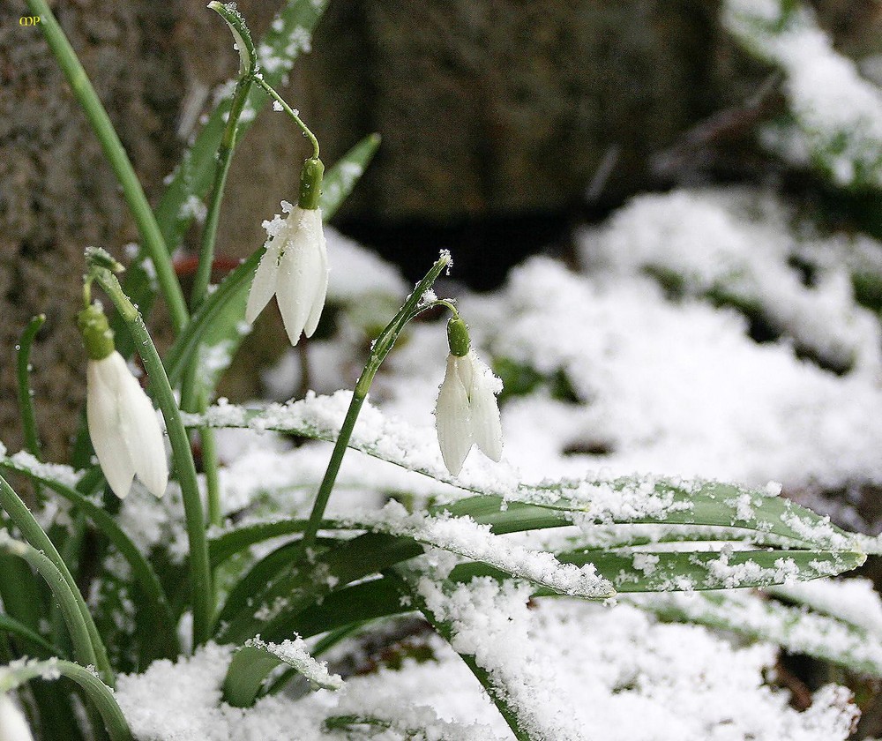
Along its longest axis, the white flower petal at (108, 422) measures 21 mm.
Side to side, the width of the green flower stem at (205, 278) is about 3 mm.
